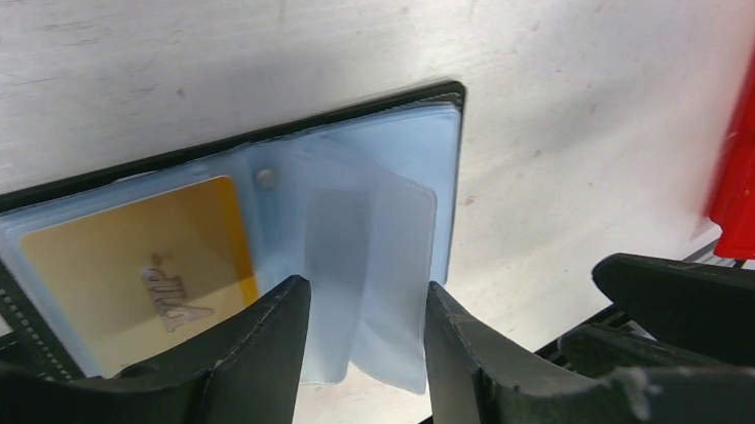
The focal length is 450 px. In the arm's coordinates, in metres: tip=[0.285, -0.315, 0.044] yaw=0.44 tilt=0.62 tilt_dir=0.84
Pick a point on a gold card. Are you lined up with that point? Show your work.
Gold card: at (142, 264)
Going straight down, the gripper lands at: (347, 269)
Error right in the picture ≈ -0.060 m
Error up in the picture ≈ 0.020 m
Picture right, in the arm's axes = (cos(yaw), sin(yaw)) = (cos(0.44), sin(0.44)) = (0.905, 0.426)
Picture up, in the arm's axes = (-sin(yaw), cos(yaw)) = (-0.426, 0.905)
Move = error right × picture right + error up × picture up = -0.060 × (0.905, 0.426) + 0.020 × (-0.426, 0.905) = (-0.063, -0.007) m
Goal = tip + move = (0.285, -0.315) + (-0.063, -0.007) = (0.222, -0.322) m
Distance to move = √((-0.063)² + (-0.007)²) = 0.063 m
Lined up (within 0.02 m)? 0.063 ≥ 0.02, so no
